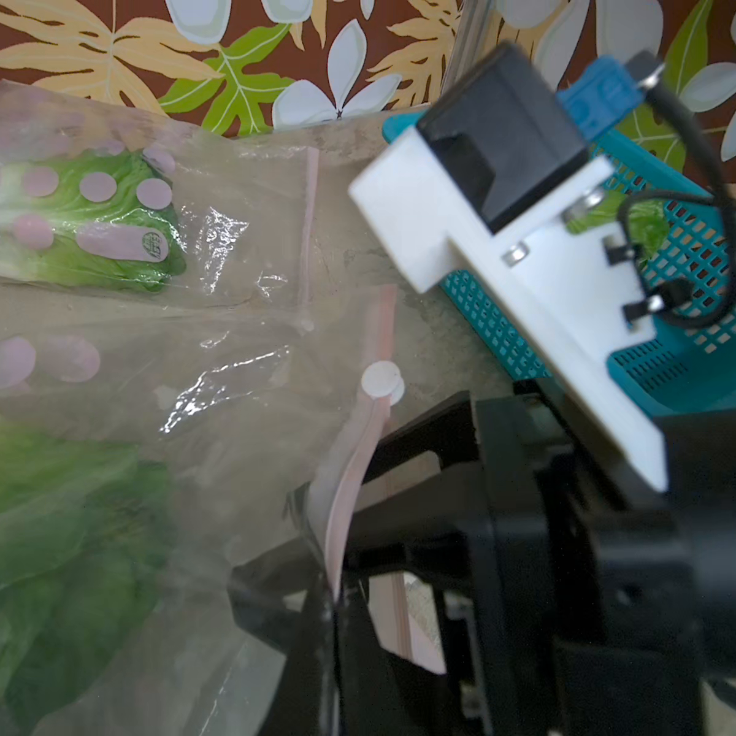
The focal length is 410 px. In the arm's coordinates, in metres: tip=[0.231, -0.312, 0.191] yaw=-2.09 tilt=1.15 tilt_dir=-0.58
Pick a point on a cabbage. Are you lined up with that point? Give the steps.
Cabbage: at (63, 264)
Spot straight below the gripper: (293, 669)
Offset right in the image ≈ -0.203 m
Offset up in the image ≈ 0.246 m
Image right, in the arm's axes = (cos(yaw), sin(yaw)) = (cos(-2.09), sin(-2.09)) = (-0.496, -0.868)
Image up, in the arm's axes = (-sin(yaw), cos(yaw)) = (0.868, -0.496)
Move = offset right × image right + offset up × image up = -0.203 × (-0.496, -0.868) + 0.246 × (0.868, -0.496) = (0.314, 0.054) m
Target = tip + move = (0.231, -0.312) + (0.314, 0.054) = (0.545, -0.258) m
Length of the move = √(0.314² + 0.054²) = 0.319 m
Lined up (within 0.02 m)? 0.319 ≥ 0.02, so no
